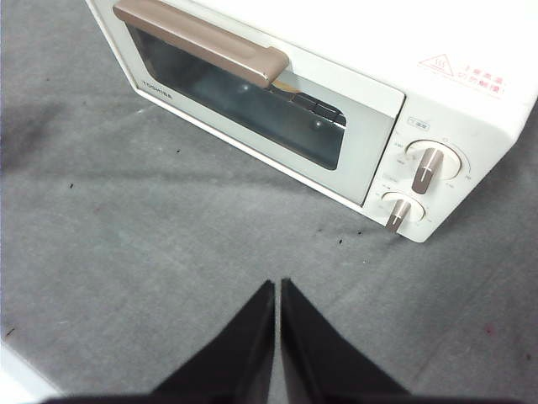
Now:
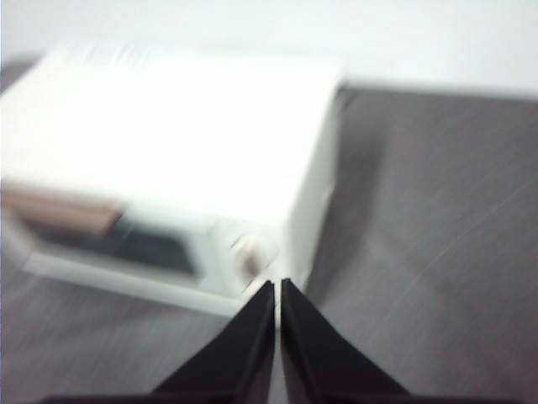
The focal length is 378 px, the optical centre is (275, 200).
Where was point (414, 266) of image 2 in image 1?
out of view
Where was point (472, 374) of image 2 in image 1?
out of view
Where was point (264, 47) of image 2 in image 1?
out of view
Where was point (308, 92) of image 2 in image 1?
out of view
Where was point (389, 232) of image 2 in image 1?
out of view
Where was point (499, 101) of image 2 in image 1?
out of view
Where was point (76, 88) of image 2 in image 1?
out of view
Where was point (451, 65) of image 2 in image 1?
out of view
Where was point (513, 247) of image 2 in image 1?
out of view
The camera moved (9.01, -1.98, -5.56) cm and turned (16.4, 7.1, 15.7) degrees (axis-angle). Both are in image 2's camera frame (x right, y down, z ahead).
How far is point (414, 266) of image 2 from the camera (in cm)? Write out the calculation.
Same point in image 1: out of view, so can't triangulate
Depth ≈ 47.3 cm
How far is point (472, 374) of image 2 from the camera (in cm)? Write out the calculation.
Same point in image 1: out of view, so can't triangulate
Depth ≈ 38.6 cm
